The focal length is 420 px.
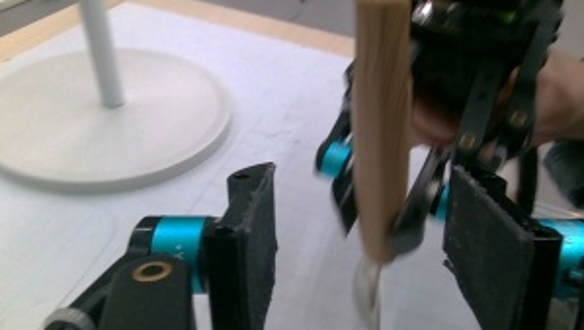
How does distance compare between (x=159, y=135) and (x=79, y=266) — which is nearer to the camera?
(x=79, y=266)

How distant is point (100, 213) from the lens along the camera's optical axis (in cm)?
30.3

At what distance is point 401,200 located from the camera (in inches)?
5.73

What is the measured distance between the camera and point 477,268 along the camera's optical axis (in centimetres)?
8.7

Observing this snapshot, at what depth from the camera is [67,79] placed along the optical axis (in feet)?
1.325

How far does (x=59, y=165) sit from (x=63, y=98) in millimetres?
89

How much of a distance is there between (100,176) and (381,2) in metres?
0.276

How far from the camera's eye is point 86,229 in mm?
292

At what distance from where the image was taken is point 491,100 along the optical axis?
6.41 inches

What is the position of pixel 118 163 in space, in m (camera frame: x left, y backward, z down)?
(0.130, -0.328, -0.001)

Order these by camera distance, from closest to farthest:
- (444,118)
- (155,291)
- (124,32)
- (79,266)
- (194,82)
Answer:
(155,291)
(444,118)
(79,266)
(194,82)
(124,32)

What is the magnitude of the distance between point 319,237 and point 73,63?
0.300 meters

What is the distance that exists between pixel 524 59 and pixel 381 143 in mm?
84

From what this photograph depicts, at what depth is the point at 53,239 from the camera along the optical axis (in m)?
0.284

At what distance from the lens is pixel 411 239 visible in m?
0.149

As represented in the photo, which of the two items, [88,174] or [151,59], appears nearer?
[88,174]

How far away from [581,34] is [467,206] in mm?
2952

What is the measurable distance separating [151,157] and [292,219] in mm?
120

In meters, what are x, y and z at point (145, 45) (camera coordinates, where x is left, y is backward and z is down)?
(0.165, -0.495, -0.135)

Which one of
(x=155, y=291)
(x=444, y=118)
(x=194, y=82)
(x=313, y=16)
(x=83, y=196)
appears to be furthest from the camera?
(x=313, y=16)

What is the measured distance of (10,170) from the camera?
312 mm

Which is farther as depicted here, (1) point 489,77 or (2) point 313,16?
(2) point 313,16

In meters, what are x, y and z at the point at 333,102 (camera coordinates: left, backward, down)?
(-0.044, -0.447, -0.066)
